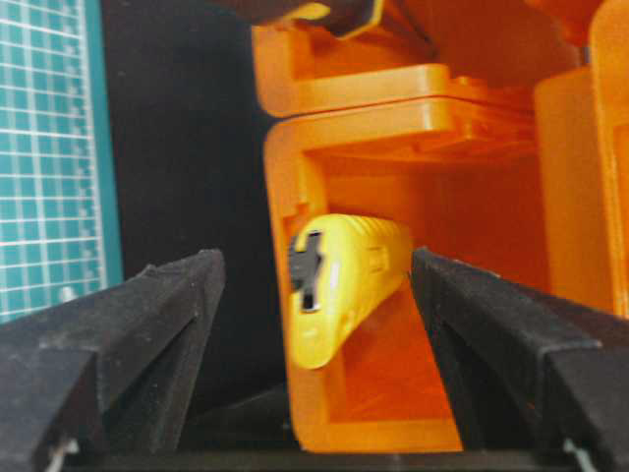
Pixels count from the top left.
Tell me the distance from the viewpoint to the spot at x=130, y=244.
31.7 cm.
Distance from the spot at x=538, y=223 to the yellow cutter at x=339, y=280?
16.7 cm.
Along the viewing direction, how far away is the yellow cutter at x=339, y=280?
16.1 cm.
Need the farther of the orange container rack at x=413, y=109 and the spot at x=205, y=401 from the camera.
The spot at x=205, y=401.
How far is the spot at x=538, y=223 from me, looking through this camera?
29.5 cm.
Which of the spot at x=167, y=35 and the spot at x=555, y=250 is the camera farther from?
The spot at x=167, y=35.
Estimate the real-world distance between the spot at x=217, y=39 and the spot at x=555, y=250.
25.5 cm.
Is the spot at x=217, y=39 out past 20 cm from the camera? Write 1 for yes and 0 for no.
1
